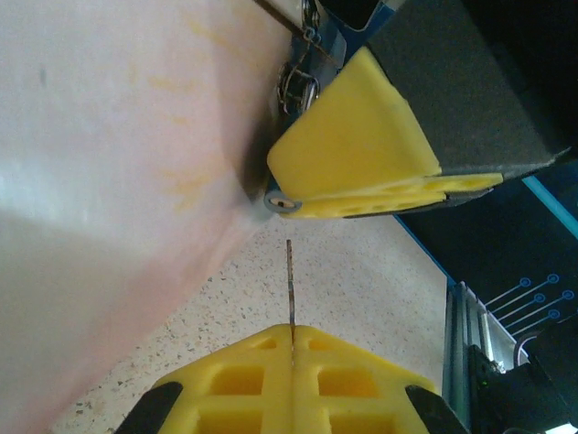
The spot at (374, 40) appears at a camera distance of 3.3 inches.
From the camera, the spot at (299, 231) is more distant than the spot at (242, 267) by 4.0 inches.
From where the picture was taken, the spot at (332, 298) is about 13.5 inches away.
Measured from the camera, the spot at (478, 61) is 3.5 inches away.
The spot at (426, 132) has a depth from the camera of 3.3 inches.
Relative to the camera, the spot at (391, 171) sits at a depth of 3.4 inches.
